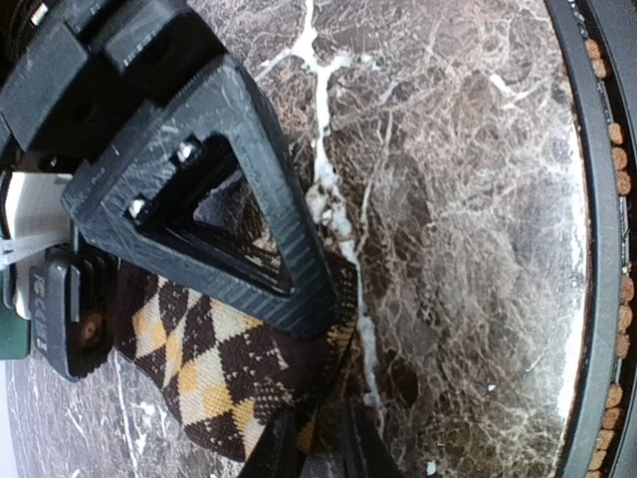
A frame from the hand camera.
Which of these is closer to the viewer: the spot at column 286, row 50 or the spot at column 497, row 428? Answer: the spot at column 497, row 428
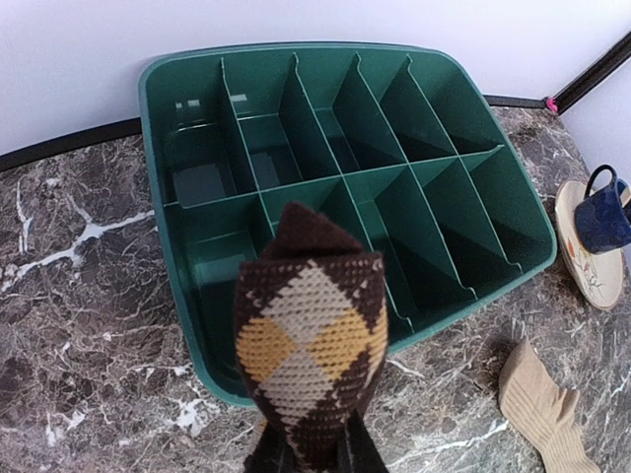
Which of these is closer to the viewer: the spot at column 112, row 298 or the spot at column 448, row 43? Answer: the spot at column 112, row 298
